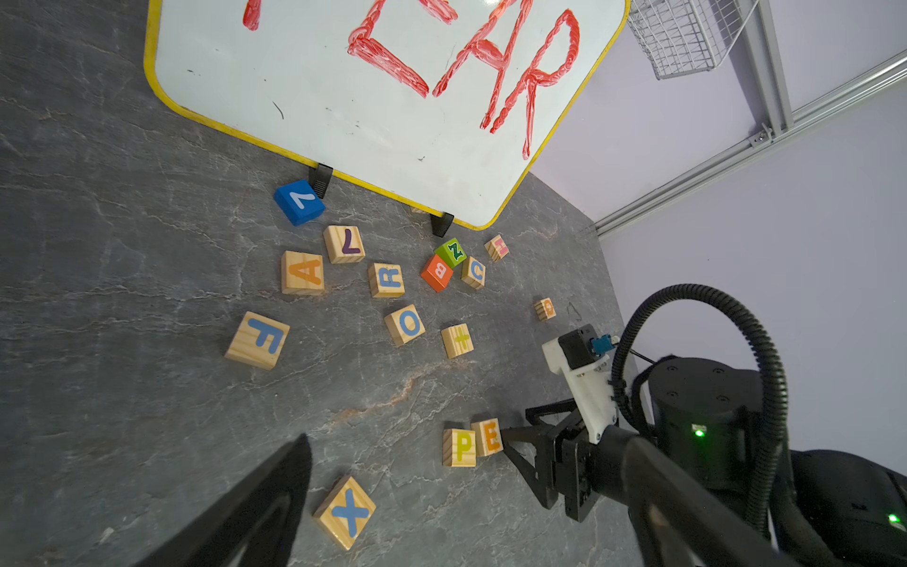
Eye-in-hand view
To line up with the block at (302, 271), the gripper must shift left.
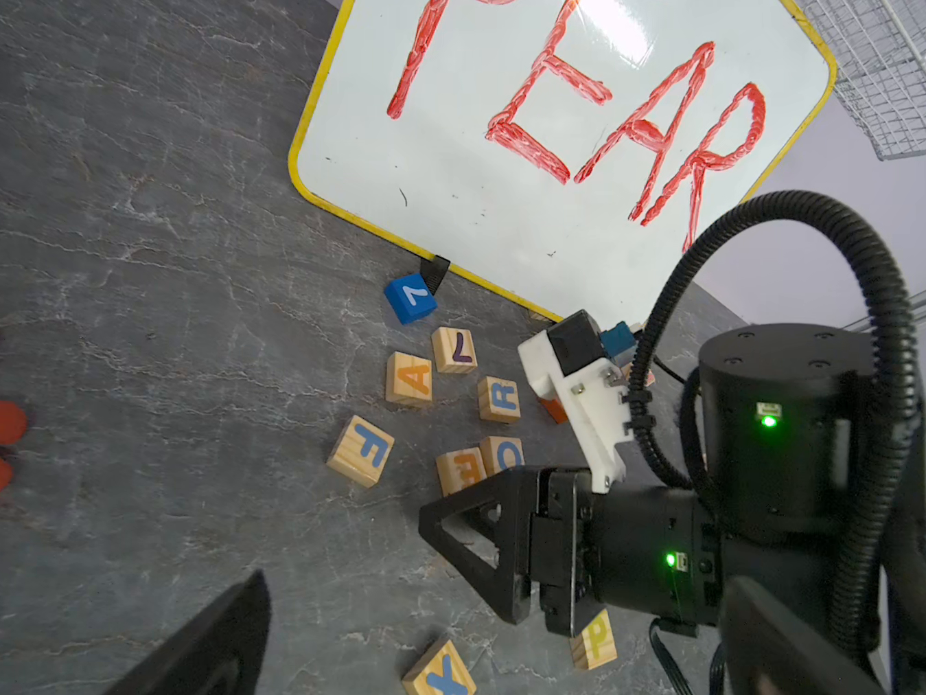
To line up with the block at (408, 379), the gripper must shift left.
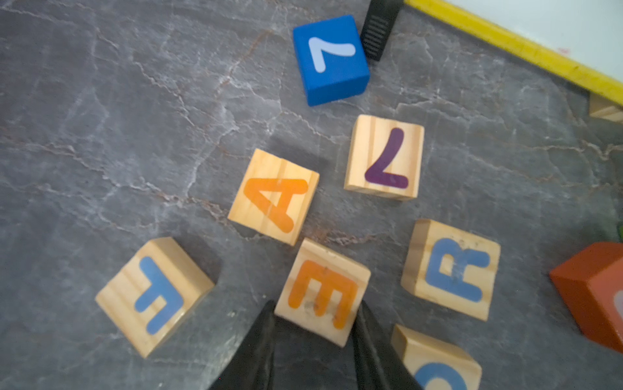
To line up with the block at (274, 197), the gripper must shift left.
